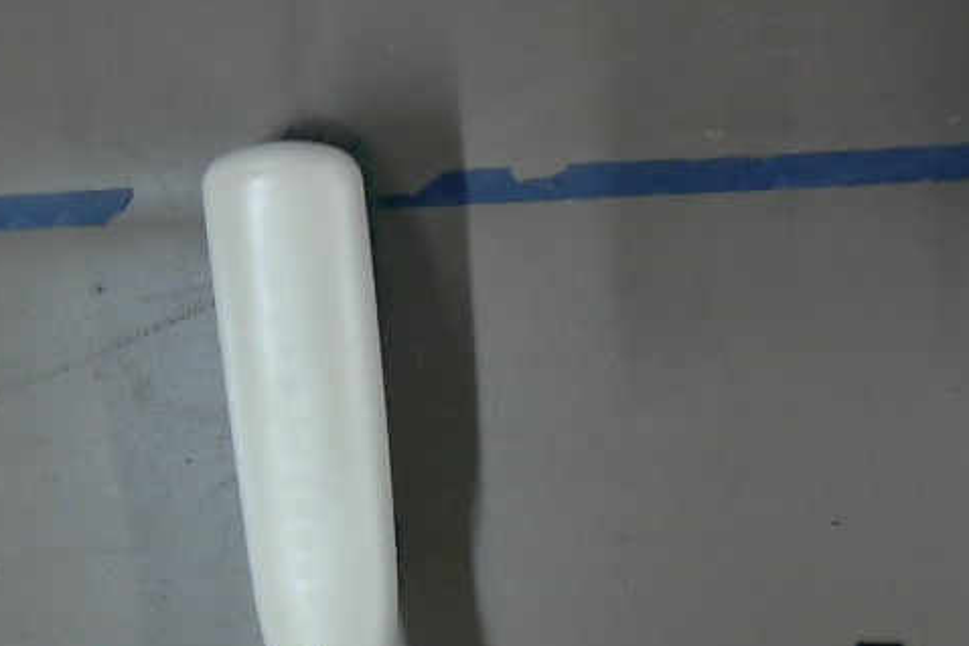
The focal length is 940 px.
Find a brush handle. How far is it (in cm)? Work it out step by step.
Pixel: (292, 361)
Opposite edges: (241, 492), (389, 475)
Apparent size = sqrt((389 - 241)^2 + (492 - 475)^2) = 149 px
Real size: about 3.9 cm
Depth = focal length * real size / apparent size = 940 * 3.9 / 149 = 24.6 cm
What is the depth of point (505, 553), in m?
0.30
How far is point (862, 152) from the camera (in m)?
0.27
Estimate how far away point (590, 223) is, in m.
0.27
